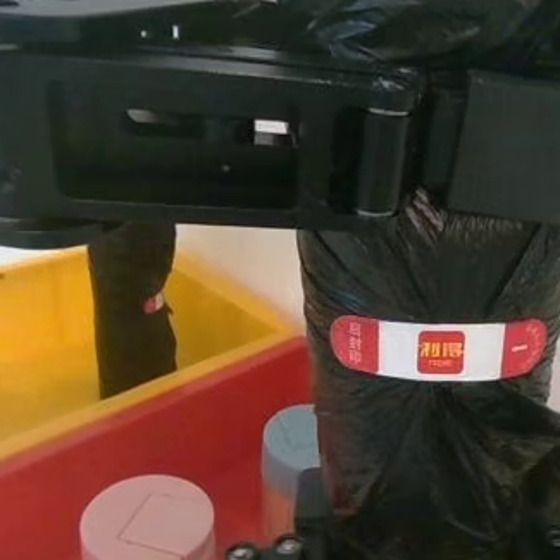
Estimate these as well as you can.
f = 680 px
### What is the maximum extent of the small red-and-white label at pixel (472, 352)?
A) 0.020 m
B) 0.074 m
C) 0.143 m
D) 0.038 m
D) 0.038 m

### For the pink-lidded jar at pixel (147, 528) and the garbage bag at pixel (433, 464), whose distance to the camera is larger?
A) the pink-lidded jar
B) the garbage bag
A) the pink-lidded jar

